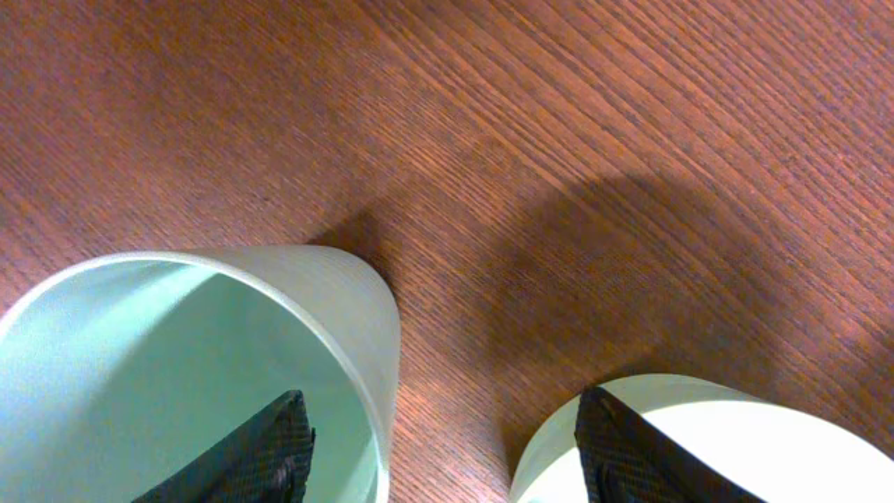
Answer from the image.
end effector tip to the mint cup @ 159,340 distance:
9cm
